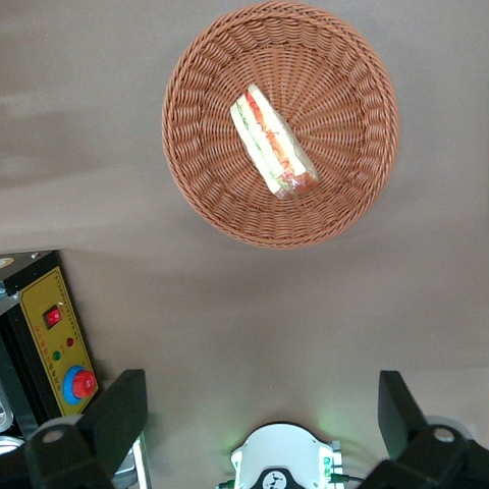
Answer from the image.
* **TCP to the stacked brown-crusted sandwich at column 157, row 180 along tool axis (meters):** no stacked brown-crusted sandwich in view
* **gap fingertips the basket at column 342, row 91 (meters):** 0.436
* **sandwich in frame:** 1
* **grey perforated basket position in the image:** grey perforated basket not visible
